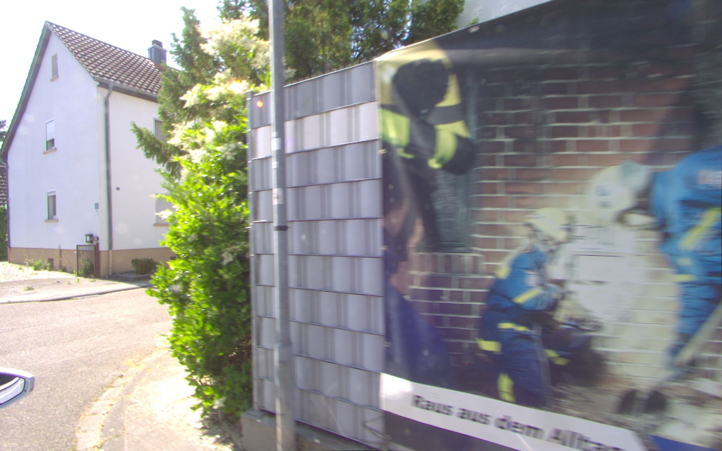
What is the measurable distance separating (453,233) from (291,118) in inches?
48.5

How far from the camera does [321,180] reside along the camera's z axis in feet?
7.09

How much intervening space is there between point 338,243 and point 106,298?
905 centimetres

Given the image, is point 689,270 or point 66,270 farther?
point 66,270

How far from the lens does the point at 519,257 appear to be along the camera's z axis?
1.53m

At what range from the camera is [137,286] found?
1090 centimetres

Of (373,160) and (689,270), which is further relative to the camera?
(373,160)

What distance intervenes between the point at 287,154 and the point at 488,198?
1194 millimetres

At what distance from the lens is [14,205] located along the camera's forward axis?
697 inches

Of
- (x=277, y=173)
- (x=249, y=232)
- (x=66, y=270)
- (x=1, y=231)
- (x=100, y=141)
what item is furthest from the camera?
(x=1, y=231)

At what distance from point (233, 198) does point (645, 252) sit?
289cm

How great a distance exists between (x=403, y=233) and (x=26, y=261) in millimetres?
21695

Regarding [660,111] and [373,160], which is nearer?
[660,111]

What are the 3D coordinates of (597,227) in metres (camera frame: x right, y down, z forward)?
(0.89, -0.02, 1.39)

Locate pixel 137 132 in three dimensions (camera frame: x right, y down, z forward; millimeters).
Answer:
(-2955, -1277, 4880)

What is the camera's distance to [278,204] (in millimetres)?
2179

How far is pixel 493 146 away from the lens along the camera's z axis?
61.3 inches

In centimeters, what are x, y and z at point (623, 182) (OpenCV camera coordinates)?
(96, -18, 136)

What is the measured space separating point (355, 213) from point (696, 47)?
151 cm

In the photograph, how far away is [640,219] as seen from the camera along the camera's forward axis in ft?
4.48

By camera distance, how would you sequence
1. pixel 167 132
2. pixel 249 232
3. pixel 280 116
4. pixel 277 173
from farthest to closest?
pixel 167 132, pixel 249 232, pixel 277 173, pixel 280 116

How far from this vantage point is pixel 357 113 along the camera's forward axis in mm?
2051

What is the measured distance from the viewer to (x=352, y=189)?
2.07 meters
